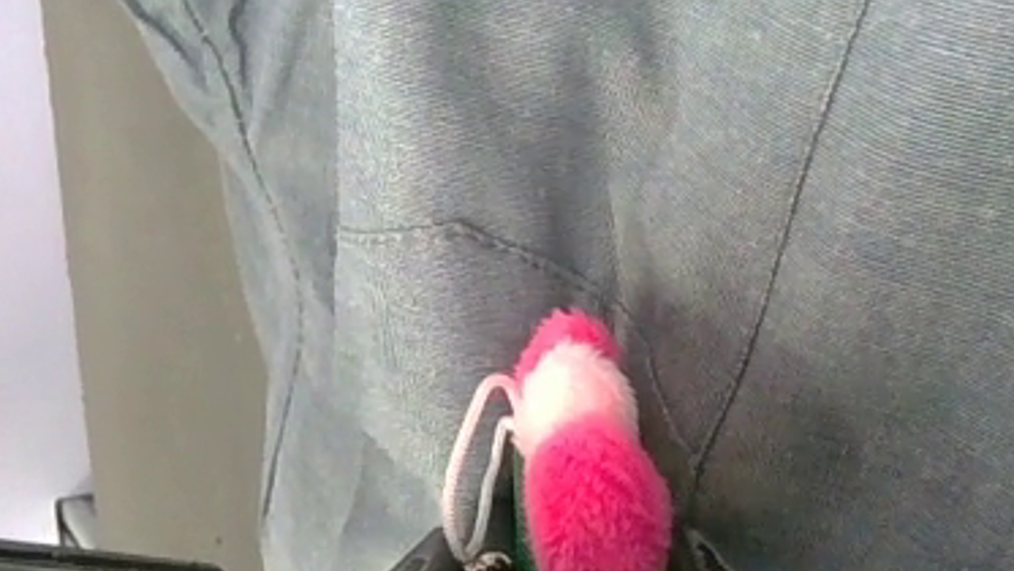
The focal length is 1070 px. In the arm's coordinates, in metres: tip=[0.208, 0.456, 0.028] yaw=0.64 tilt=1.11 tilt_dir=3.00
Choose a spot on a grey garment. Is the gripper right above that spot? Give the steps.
Grey garment: at (980, 110)
Spot straight below the gripper: (628, 529)
Gap right in the picture ≈ 0.055 m
Gap up in the picture ≈ 0.057 m
Picture right, in the arm's axes = (cos(yaw), sin(yaw)) = (cos(0.64), sin(0.64)) = (0.802, 0.597)
Picture up, in the arm's axes = (-sin(yaw), cos(yaw)) = (-0.597, 0.802)
Move = gap right * picture right + gap up * picture up = 0.055 * (0.802, 0.597) + 0.057 * (-0.597, 0.802) = (0.010, 0.079) m
Goal = tip + move = (0.208, 0.456) + (0.010, 0.079) = (0.218, 0.535) m
Distance to move = sqrt(0.010^2 + 0.079^2) = 0.080 m
Lined up (within 0.02 m)? 0.080 >= 0.02, so no
